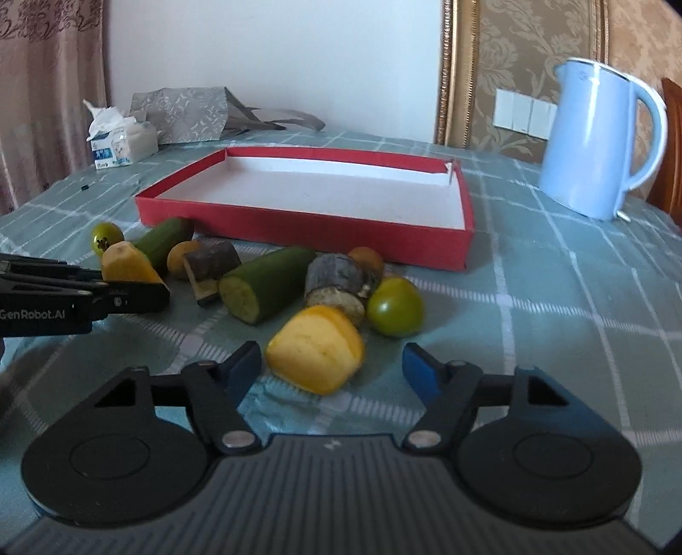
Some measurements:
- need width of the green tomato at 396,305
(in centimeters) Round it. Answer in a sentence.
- The estimated width of the green tomato at 396,305 is 3 cm.
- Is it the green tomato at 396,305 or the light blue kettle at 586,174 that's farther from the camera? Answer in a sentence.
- Of the pair the green tomato at 396,305 and the light blue kettle at 586,174, the one farther out is the light blue kettle.
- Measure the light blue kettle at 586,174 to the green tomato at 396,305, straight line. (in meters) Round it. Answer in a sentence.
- Between the light blue kettle at 586,174 and the green tomato at 396,305, the distance is 0.40 m.
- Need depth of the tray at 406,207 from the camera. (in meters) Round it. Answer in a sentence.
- In this image, the depth of the tray at 406,207 is roughly 0.32 m.
